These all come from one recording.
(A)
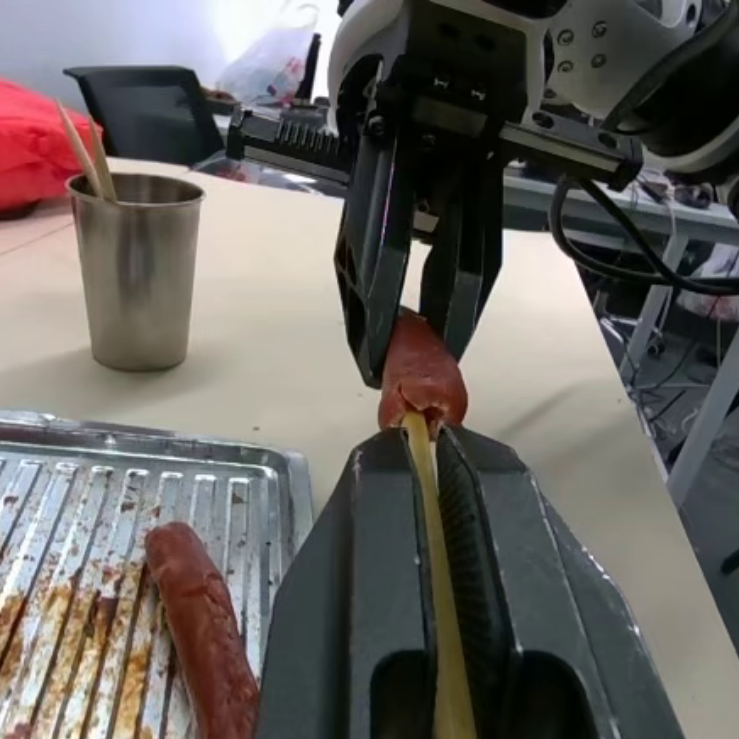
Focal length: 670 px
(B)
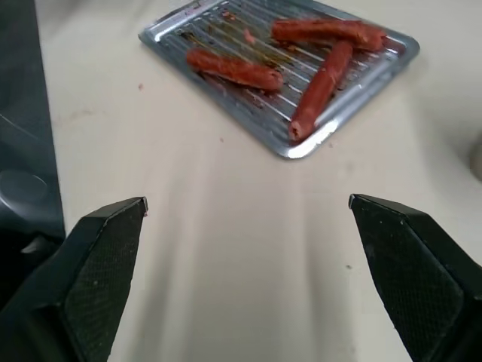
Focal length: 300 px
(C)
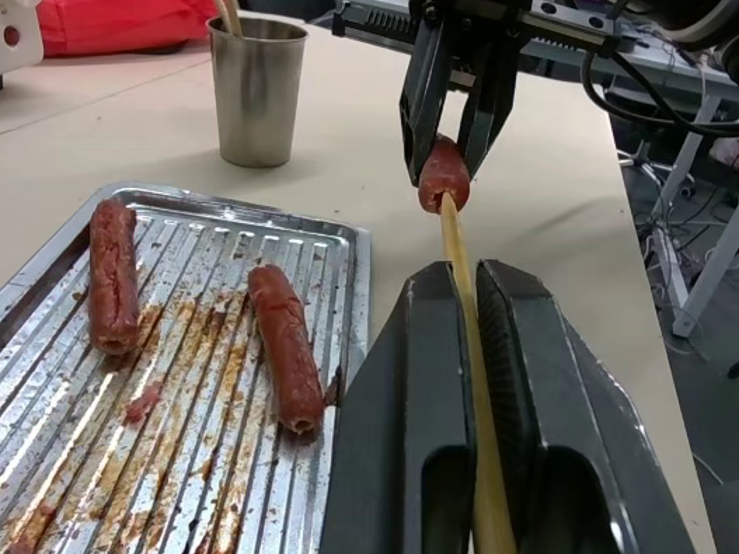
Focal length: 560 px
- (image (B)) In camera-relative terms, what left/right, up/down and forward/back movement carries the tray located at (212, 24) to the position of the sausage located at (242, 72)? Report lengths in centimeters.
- Right by 3.0 centimetres, down by 7.5 centimetres, back by 6.9 centimetres
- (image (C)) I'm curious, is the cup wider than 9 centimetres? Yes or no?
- No
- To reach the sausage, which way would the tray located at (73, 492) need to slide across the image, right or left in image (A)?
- Right
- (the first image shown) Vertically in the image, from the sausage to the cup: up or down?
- Up
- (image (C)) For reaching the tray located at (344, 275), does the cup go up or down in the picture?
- Down
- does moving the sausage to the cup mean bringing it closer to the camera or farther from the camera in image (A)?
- Farther
